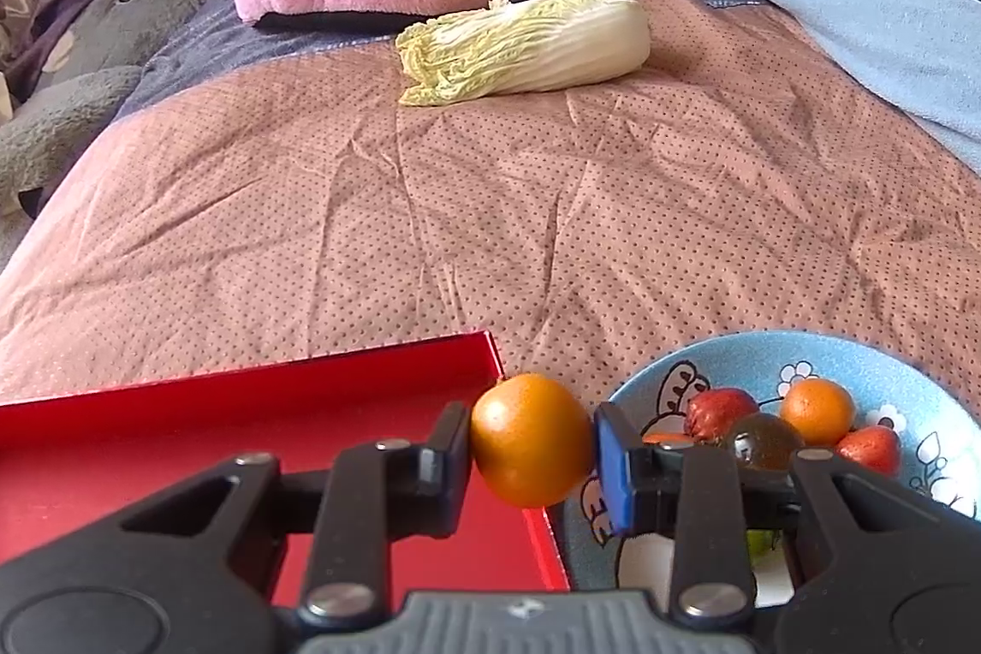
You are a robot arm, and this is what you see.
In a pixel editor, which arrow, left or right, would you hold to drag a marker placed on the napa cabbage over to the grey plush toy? left
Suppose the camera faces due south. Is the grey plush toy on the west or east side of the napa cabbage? east
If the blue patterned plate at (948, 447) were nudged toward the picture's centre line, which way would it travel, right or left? left
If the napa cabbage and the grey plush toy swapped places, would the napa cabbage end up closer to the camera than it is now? no
